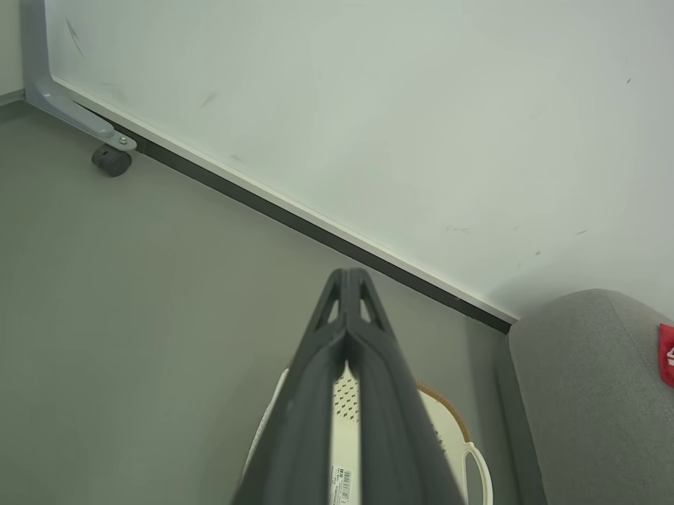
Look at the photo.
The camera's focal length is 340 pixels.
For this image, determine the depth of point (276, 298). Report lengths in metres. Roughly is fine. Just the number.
0.68
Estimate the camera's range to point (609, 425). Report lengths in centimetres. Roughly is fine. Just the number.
48
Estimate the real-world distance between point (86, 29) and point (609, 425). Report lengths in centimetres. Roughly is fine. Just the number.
111
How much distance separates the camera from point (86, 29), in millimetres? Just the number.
622
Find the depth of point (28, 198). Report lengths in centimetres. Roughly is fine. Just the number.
57
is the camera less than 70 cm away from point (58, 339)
Yes.
